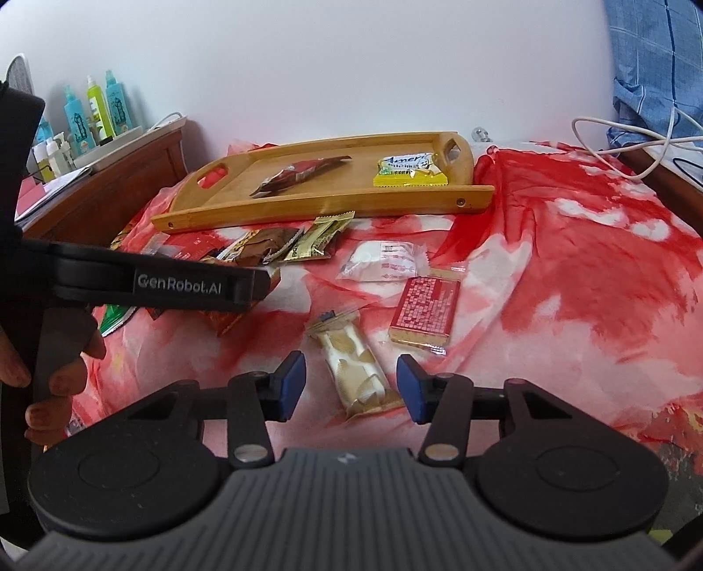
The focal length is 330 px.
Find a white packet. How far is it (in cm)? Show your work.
Location: (377, 260)
Edge pixels: (347, 260), (427, 260)
Size in pixels = 427 - 347 = 80 px
Actual size: about 5.7 cm
Depth = focal length * actual size / size in pixels = 330 * 5.7 / 80 = 23.5 cm
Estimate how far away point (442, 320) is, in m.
0.19
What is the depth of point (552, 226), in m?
0.26
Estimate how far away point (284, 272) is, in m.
0.26
